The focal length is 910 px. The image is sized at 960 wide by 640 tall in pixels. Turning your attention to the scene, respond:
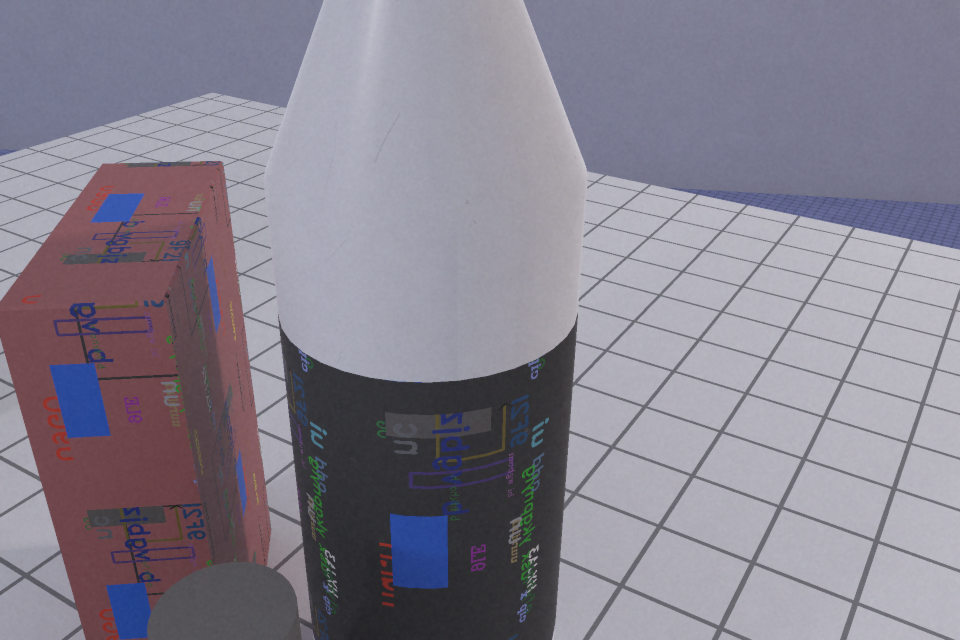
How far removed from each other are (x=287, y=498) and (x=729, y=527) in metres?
0.188

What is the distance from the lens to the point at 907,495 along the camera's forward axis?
1.312 ft

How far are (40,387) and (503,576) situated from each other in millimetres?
124

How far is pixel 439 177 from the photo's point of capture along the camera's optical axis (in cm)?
18.2

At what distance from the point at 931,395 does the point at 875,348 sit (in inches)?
1.90

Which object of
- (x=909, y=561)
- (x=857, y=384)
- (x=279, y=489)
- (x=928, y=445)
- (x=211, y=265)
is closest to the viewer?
(x=211, y=265)

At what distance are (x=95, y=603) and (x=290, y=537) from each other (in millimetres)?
122

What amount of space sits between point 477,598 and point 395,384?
0.229 feet

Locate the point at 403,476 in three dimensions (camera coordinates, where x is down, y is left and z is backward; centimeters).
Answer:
(3.7, 1.8, -21.4)

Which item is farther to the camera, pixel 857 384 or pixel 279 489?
pixel 857 384

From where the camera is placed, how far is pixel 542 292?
0.202m

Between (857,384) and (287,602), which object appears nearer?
(287,602)

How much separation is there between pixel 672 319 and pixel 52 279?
38.3 centimetres

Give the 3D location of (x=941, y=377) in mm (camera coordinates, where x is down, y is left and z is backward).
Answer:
(31, -246, -485)

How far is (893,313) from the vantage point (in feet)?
1.793

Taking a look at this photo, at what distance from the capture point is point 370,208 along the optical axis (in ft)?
0.603

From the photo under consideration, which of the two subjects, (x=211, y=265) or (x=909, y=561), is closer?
(x=211, y=265)

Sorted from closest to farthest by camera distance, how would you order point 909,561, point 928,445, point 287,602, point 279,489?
point 287,602
point 909,561
point 279,489
point 928,445

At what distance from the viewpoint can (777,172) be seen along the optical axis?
10.331 ft

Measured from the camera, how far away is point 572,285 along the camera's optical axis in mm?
214

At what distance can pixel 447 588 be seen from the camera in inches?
9.11

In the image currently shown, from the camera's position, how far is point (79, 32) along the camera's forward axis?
10.616 feet

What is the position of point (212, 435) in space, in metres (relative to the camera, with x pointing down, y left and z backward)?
(0.033, 0.077, -0.261)
